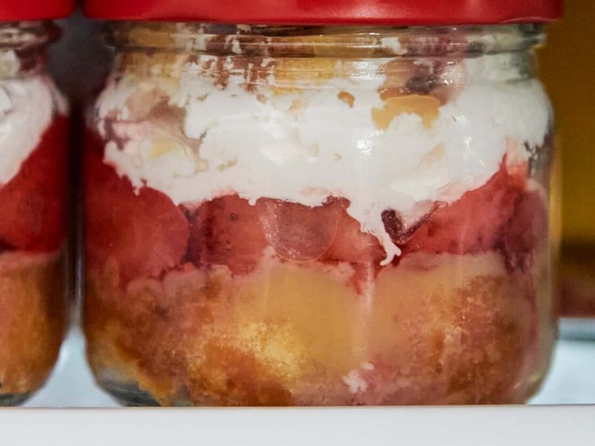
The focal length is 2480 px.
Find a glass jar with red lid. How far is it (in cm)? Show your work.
Position in the image: (319, 178)
Opposite edges: (87, 202), (549, 155)
Apparent size = sqrt((549 - 87)**2 + (202 - 155)**2) = 464 px
True size ~ 7.8 cm
Distance = focal length * true size / apparent size = 2480 * 7.8 / 464 = 41.7 cm
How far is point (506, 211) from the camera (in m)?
0.420
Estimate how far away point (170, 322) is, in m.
0.420
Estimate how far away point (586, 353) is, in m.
0.507
